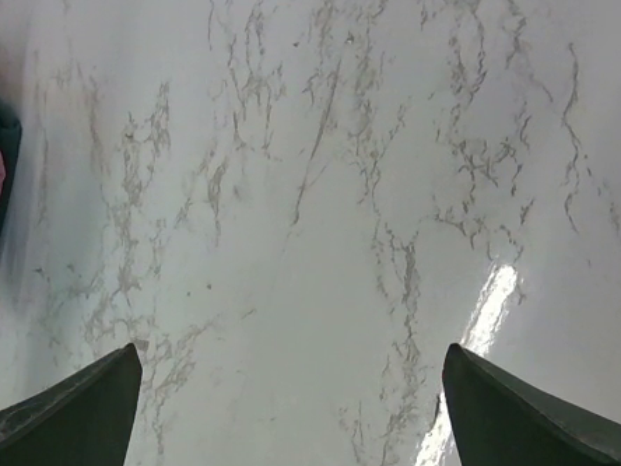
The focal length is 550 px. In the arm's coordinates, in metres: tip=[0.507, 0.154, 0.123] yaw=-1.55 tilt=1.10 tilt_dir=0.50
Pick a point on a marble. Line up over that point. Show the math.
Marble: at (313, 167)
Going straight down, the gripper lands at: (464, 343)
Offset right in the image ≈ -0.081 m
Offset up in the image ≈ 0.090 m
Image right, in the arm's axes = (cos(yaw), sin(yaw)) = (cos(-1.55), sin(-1.55)) = (0.021, -1.000)
Image up, in the arm's axes = (-sin(yaw), cos(yaw)) = (1.000, 0.021)
Move = offset right × image right + offset up × image up = -0.081 × (0.021, -1.000) + 0.090 × (1.000, 0.021) = (0.088, 0.083) m
New position = tip + move = (0.507, 0.154) + (0.088, 0.083) = (0.595, 0.237) m
Distance to move = √(0.088² + 0.083²) = 0.121 m
Lined up before moving (within 0.02 m)? 0.121 ≥ 0.02, so no
